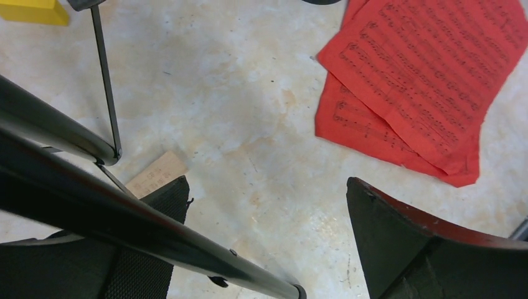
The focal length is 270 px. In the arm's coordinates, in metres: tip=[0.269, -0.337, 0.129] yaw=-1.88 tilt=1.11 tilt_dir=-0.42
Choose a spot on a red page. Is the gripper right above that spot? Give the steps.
Red page: at (422, 56)
Spot straight below the gripper: (242, 196)
Offset right in the picture ≈ 0.222 m
Offset up in the picture ≈ 0.178 m
Picture right, in the arm's axes = (cos(yaw), sin(yaw)) = (cos(-1.88), sin(-1.88)) = (-0.304, -0.953)
Picture up, in the arm's axes = (-sin(yaw), cos(yaw)) = (0.953, -0.304)
Move = offset right * picture right + offset up * picture up = 0.222 * (-0.304, -0.953) + 0.178 * (0.953, -0.304) = (0.102, -0.266) m
New position = tip + move = (0.269, -0.337) + (0.102, -0.266) = (0.371, -0.603) m
Distance to move = sqrt(0.102^2 + (-0.266)^2) = 0.285 m
Lined up (within 0.02 m)? 0.285 >= 0.02, so no
